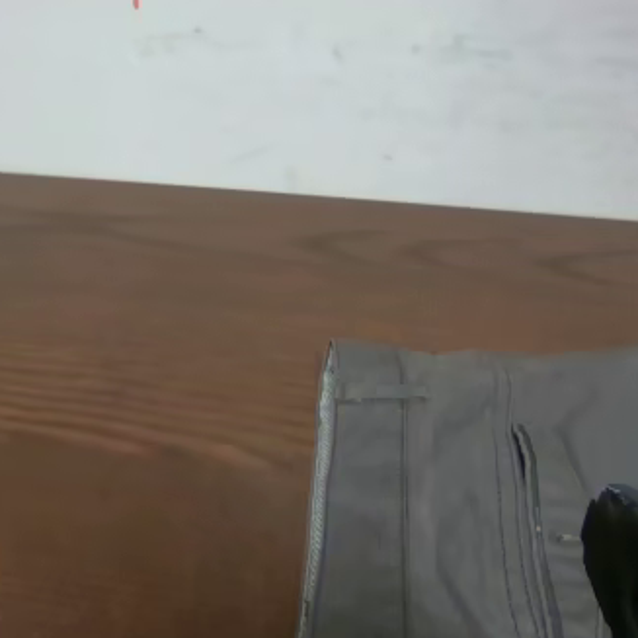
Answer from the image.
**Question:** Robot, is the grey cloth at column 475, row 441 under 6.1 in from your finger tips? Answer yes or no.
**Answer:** no

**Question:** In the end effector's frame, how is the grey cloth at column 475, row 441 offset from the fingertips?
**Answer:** 4.0 in right, 5.9 in down, 8.0 in forward

